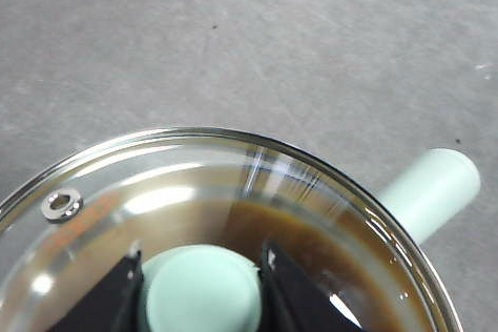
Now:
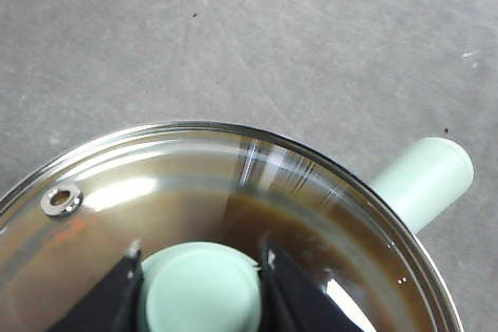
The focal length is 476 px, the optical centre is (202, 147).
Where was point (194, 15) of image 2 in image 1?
[214, 27]
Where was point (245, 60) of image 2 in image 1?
[262, 71]
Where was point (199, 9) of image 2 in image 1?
[218, 21]
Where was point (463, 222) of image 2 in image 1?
[473, 230]
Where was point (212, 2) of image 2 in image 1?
[231, 14]
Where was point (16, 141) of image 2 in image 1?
[44, 146]
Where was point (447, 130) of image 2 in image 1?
[458, 141]
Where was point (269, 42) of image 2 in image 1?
[286, 53]
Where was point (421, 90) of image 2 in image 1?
[434, 102]
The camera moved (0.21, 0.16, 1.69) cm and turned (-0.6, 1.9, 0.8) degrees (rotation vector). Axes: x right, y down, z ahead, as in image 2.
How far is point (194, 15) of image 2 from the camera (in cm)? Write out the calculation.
Same point in image 1: (214, 27)
Lens distortion: small
With the camera's turn undone = (214, 27) rotated by (0.6, -1.9, -0.8) degrees = (197, 22)
Shift in y = 22 − 15 = 7 px, too small to triangulate
Depth ≈ 45.9 cm
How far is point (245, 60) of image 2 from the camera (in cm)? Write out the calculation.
Same point in image 1: (262, 71)
Lens distortion: small
With the camera's turn undone = (262, 71) rotated by (0.6, -1.9, -0.8) degrees = (245, 65)
Shift in y = 65 − 60 = 5 px, too small to triangulate
Depth ≈ 42.5 cm
